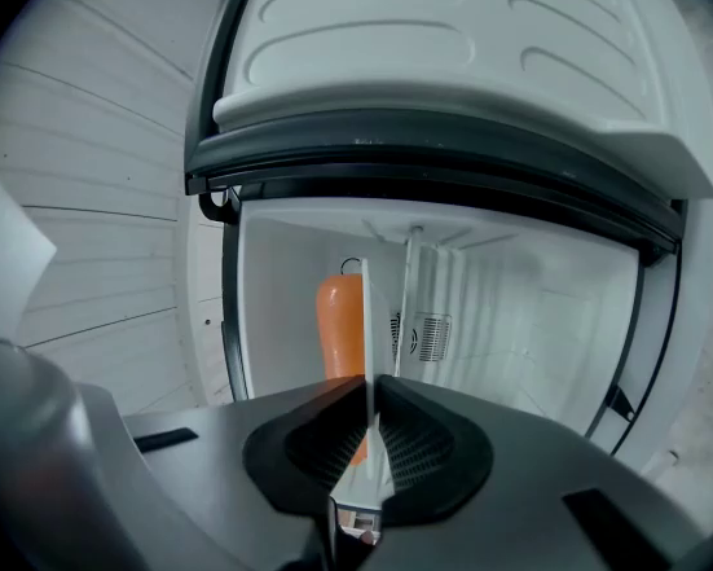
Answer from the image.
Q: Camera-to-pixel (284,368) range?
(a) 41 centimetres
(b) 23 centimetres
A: b
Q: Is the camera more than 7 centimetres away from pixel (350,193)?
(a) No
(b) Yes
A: b
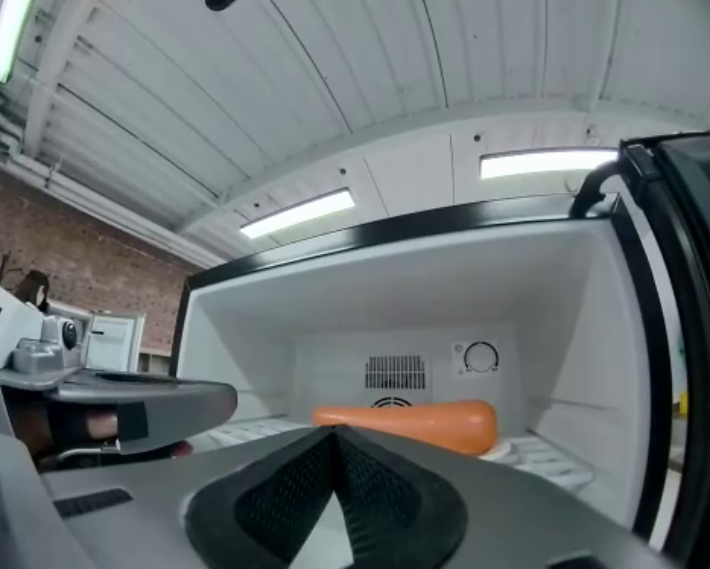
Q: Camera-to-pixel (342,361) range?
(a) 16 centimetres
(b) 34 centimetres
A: b
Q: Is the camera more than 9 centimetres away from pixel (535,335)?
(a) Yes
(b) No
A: a
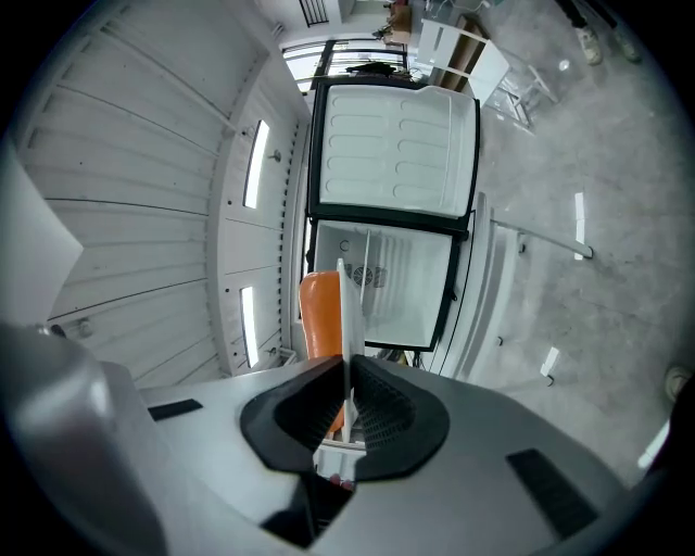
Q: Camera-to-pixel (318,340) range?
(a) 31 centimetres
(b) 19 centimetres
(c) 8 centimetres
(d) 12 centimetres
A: d
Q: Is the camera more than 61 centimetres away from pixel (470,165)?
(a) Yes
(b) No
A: b
